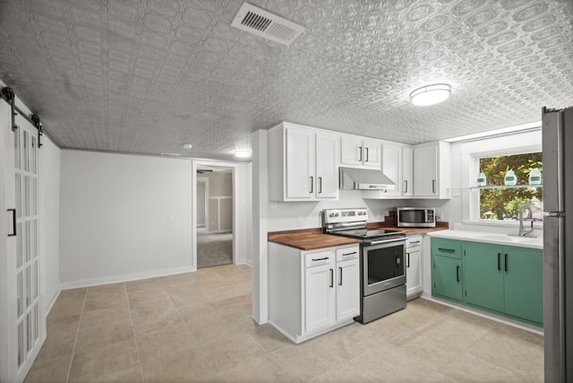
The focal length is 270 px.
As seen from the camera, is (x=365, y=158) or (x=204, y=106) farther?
(x=365, y=158)

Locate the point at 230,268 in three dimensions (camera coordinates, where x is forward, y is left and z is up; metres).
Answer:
(5.57, 1.14, -1.56)

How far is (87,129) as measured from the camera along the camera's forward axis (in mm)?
3246

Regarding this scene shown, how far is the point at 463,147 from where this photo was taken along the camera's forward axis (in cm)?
415

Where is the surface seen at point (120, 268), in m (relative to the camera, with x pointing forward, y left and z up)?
(4.72, 2.85, -1.32)

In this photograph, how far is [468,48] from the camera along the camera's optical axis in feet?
5.17

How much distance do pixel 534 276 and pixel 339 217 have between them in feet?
7.08

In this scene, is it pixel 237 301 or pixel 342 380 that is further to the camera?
pixel 237 301

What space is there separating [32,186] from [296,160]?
8.28 feet

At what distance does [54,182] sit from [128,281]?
195cm

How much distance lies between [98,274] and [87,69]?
13.1 ft

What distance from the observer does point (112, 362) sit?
2412mm

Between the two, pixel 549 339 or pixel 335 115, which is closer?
pixel 549 339

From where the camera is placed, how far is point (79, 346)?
2662 millimetres

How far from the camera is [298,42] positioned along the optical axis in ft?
4.90

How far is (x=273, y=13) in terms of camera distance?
1253mm

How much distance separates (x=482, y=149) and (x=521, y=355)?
2.65 m

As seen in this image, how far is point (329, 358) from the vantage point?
96.0 inches

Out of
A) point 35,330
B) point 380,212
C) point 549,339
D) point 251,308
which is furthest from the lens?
point 380,212

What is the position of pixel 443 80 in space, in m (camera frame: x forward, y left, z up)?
(2.00, -1.15, 0.81)

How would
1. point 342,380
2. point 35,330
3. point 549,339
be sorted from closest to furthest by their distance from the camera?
point 549,339
point 342,380
point 35,330

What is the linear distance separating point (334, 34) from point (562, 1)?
3.22 ft

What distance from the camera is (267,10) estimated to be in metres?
1.23
